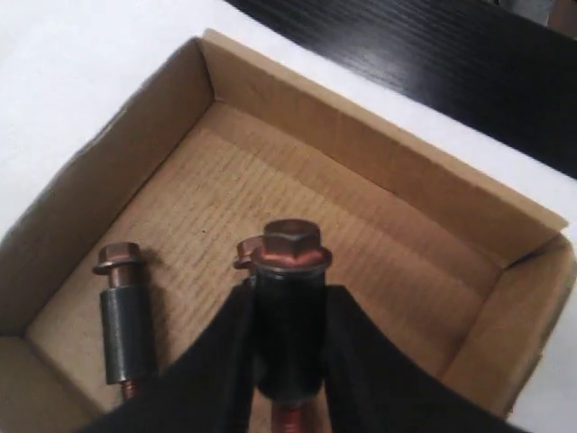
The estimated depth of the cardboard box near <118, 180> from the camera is 19.0 cm.
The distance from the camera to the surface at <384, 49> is 22.3 cm.
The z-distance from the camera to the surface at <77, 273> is 19.2 cm.
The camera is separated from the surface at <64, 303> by 18.8 cm.
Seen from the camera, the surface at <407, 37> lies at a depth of 22.5 cm.
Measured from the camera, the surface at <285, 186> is 19.9 cm away.
